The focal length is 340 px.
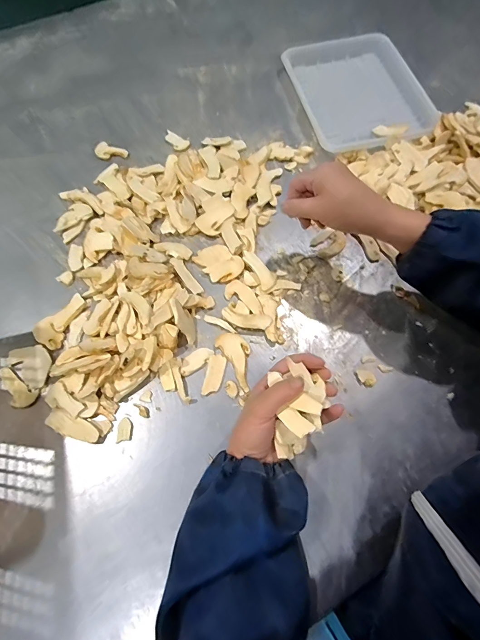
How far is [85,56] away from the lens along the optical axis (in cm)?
64.9

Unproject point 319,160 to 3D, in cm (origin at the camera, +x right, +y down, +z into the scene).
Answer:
(12.9, -25.9, 55.7)

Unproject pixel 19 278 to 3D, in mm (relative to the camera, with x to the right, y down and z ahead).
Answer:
(-295, -56, 459)

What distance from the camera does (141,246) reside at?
45.5 cm

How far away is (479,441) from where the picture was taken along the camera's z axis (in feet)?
1.237

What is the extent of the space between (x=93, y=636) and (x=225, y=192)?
52.0 cm

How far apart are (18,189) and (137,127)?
21.3 cm

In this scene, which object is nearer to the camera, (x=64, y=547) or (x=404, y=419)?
(x=64, y=547)

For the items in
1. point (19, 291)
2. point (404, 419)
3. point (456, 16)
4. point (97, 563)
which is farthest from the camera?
point (456, 16)

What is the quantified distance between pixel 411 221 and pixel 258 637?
0.386 meters

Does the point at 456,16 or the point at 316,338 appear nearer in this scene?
the point at 316,338

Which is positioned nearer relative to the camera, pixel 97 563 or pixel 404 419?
pixel 97 563

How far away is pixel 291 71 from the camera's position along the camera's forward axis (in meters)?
0.605

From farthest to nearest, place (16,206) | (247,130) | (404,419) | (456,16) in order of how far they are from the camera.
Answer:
(456,16) → (247,130) → (16,206) → (404,419)

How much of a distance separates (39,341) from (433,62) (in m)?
0.830

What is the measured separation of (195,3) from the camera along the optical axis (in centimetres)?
72.2

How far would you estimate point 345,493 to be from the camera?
36.1 cm

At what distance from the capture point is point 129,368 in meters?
0.387

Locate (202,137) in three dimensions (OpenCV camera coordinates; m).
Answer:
(-0.062, -0.302, 0.566)

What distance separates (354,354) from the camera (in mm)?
419

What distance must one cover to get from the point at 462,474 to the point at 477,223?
227 millimetres

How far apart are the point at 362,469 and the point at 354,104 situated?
615 millimetres

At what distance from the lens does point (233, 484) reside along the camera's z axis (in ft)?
0.959
